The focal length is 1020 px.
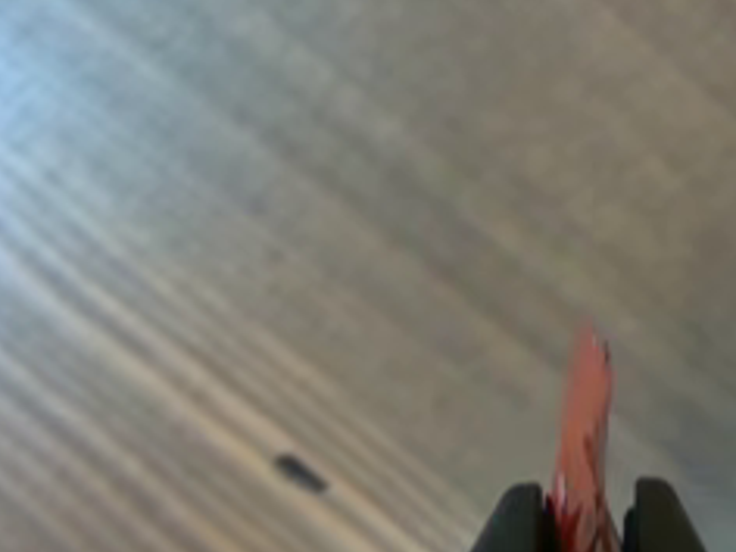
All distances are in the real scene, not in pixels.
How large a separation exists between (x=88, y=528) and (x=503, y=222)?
0.12 meters

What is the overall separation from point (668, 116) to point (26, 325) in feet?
0.46

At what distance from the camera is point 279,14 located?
0.20 m

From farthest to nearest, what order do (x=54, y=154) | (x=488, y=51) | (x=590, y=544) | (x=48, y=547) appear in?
(x=48, y=547) → (x=54, y=154) → (x=488, y=51) → (x=590, y=544)

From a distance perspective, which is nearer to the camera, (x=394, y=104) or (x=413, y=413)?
(x=394, y=104)

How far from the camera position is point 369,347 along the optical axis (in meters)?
0.22

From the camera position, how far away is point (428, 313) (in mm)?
217

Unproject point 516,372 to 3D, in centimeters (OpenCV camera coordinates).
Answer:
(3.2, 2.1, 21.9)

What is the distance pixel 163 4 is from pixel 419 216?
6.4 centimetres

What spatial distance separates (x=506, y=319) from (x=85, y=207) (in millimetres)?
88

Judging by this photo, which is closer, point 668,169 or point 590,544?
point 590,544

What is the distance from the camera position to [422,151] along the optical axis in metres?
0.20

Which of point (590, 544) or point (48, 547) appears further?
point (48, 547)

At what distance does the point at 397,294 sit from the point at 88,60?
76 millimetres

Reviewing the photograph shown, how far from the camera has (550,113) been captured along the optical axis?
7.78 inches

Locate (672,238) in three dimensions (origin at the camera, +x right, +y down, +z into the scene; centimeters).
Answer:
(6.3, -0.7, 20.3)

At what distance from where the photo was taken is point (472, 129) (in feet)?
0.66

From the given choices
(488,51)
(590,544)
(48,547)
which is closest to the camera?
(590,544)

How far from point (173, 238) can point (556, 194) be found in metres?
0.08

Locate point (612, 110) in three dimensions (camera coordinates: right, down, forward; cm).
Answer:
(4.8, -3.3, 19.5)

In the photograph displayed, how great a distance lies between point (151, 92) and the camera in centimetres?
21.0

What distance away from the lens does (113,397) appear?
0.24 m

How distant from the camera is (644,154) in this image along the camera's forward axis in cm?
19.7
